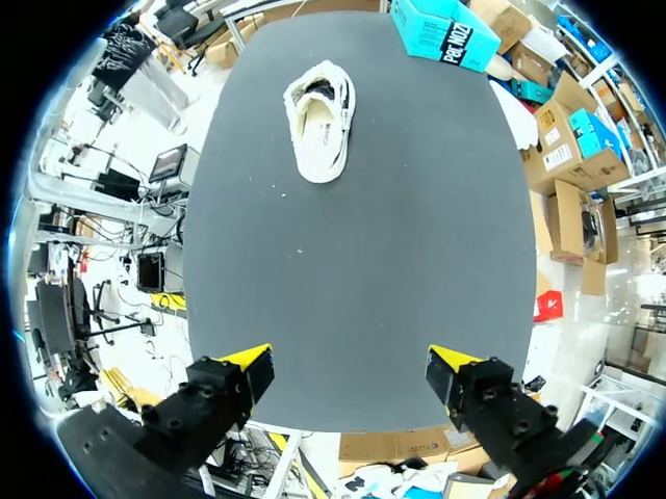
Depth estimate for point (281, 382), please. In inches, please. Looks like 12.8 inches.
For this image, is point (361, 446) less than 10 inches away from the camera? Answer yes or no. No.
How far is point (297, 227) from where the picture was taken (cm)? It's roughly 32.8 centimetres from the lens.
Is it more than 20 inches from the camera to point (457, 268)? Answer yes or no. No.
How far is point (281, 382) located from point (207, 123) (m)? About 1.795 metres, straight-line.
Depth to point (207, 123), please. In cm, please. Approximately 114.0 centimetres.
